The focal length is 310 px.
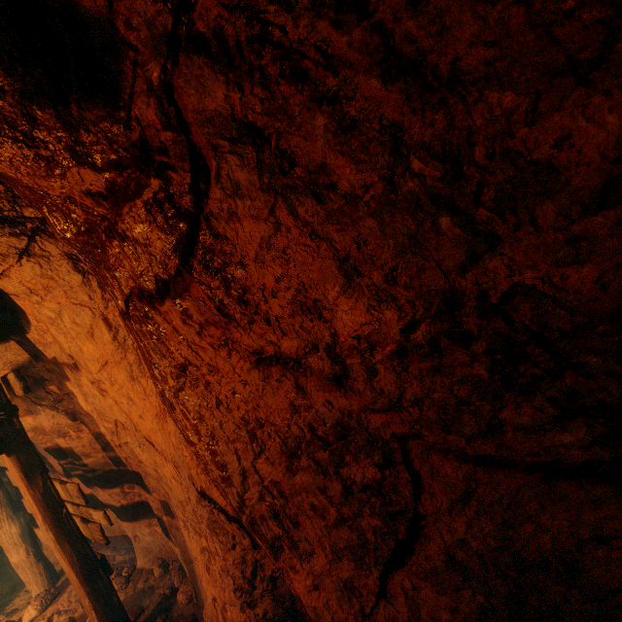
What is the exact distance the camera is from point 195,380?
189 centimetres

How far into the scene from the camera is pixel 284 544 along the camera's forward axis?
6.00 ft

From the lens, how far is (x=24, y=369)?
3.58 meters

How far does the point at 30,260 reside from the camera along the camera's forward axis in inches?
85.5

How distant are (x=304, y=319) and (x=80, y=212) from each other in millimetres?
1367

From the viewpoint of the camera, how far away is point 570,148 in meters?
0.77

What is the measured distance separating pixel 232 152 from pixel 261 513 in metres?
1.94

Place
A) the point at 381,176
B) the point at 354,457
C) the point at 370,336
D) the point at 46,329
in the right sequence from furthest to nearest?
the point at 46,329 > the point at 354,457 > the point at 370,336 > the point at 381,176

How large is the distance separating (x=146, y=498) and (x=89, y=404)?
184 cm

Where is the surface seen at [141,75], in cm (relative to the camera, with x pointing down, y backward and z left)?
(-100, -132, 72)

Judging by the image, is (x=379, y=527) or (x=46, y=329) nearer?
(x=379, y=527)

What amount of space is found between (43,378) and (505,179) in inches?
187

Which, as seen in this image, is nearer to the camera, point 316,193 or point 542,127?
point 542,127

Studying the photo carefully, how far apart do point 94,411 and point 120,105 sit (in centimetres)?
304

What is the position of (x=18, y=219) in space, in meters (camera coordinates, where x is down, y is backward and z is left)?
(-0.60, -2.04, 1.91)

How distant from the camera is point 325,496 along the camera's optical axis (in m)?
1.69

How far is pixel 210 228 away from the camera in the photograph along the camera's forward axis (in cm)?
138

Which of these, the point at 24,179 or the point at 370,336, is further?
the point at 24,179

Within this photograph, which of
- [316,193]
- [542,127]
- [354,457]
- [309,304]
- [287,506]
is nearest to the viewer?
[542,127]

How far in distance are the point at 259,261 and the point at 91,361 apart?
2.07 m

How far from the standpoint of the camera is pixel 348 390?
4.69 ft

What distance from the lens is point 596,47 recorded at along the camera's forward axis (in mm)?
690

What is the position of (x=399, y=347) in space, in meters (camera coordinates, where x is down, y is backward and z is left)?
(0.14, -1.20, -0.34)
